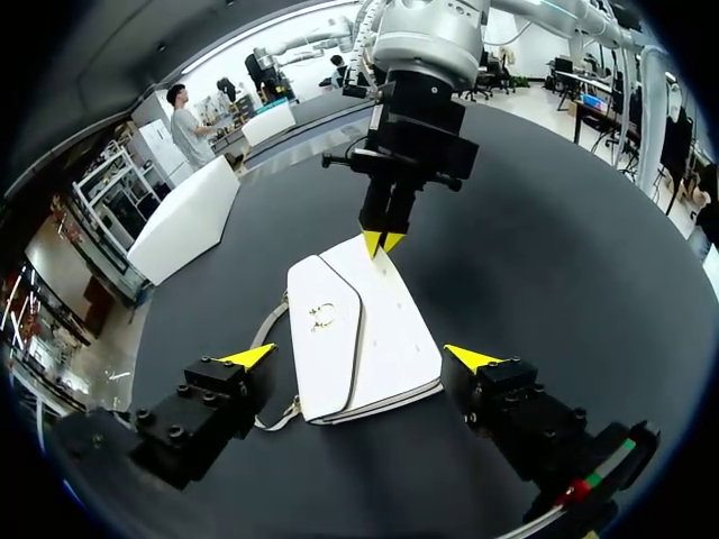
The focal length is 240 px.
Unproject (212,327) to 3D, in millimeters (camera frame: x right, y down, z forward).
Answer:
(-262, 107, 360)

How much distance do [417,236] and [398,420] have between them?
25.2cm

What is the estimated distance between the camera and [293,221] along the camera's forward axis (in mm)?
482

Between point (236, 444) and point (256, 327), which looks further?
point (256, 327)

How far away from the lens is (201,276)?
47.8 cm

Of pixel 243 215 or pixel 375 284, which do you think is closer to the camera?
pixel 375 284

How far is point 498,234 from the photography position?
0.990 feet

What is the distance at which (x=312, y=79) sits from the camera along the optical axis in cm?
355.0

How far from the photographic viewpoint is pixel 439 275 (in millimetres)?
292

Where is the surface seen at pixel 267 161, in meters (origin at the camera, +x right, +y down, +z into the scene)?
(-0.389, -0.456, 0.892)

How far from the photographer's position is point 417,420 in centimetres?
19.3

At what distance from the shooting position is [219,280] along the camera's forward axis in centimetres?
44.2

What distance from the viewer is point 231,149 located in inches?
167.44

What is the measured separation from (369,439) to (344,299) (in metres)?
0.15

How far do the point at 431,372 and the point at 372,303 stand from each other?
0.294 ft

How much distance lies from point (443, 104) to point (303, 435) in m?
0.35

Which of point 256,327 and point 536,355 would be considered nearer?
point 536,355

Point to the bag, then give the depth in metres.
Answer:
[360,326], 0.219 metres
